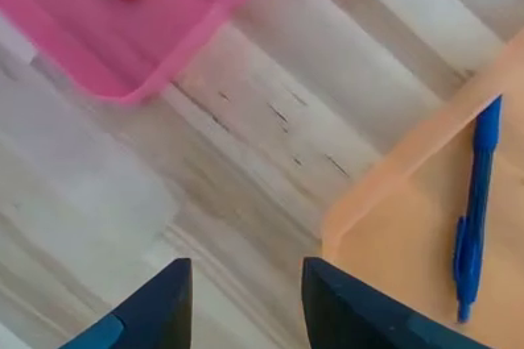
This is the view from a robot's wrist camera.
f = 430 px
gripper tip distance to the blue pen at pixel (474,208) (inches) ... 7.4
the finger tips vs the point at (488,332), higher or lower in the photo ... higher
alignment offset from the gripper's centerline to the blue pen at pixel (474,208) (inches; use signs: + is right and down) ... 5.3, 1.2
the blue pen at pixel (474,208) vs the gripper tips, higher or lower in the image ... higher
